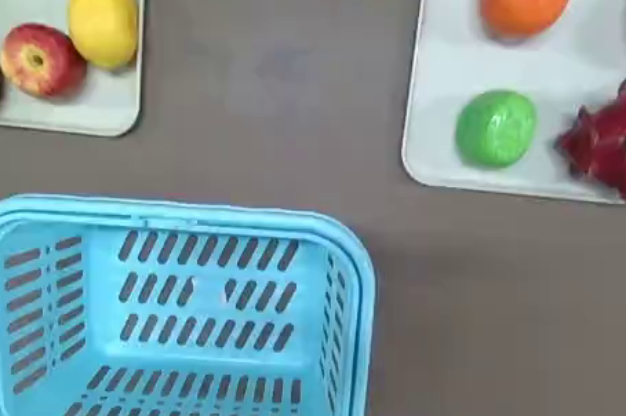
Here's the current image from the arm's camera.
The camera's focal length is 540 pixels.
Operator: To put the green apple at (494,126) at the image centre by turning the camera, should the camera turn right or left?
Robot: right
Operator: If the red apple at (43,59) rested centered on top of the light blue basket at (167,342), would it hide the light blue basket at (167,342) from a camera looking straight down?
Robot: no
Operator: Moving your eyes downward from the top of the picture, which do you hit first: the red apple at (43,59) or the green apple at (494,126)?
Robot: the red apple
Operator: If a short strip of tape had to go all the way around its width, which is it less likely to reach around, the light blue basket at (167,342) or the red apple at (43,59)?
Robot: the light blue basket
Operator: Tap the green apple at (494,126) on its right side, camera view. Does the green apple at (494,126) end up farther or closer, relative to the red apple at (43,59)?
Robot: closer
